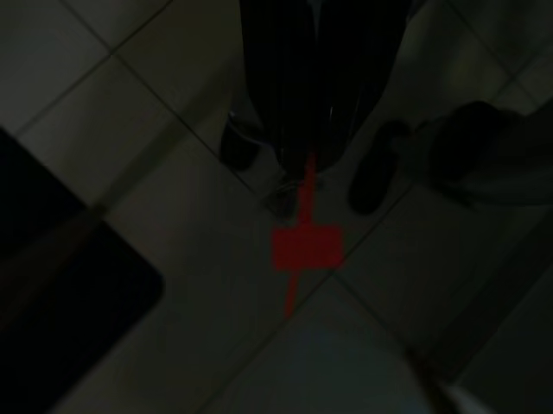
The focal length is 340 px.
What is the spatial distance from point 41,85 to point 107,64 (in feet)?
0.413

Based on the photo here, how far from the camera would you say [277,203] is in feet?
2.202

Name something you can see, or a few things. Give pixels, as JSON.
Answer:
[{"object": "red tag", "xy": [306, 247]}]

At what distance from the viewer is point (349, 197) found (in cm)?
69.2

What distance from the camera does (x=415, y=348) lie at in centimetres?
72.4

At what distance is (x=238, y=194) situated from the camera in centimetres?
66.8

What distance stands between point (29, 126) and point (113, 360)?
0.473m

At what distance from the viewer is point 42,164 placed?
2.076 ft

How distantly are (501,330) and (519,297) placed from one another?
0.247 feet

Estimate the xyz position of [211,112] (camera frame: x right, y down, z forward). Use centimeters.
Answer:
(-12.6, -19.3, 65.7)

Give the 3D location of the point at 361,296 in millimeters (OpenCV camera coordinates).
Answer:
(173, 171, 704)

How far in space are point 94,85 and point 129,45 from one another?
10.0 cm

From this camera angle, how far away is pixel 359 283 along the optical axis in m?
0.702

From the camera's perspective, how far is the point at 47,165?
0.631 metres

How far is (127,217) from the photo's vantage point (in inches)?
25.53
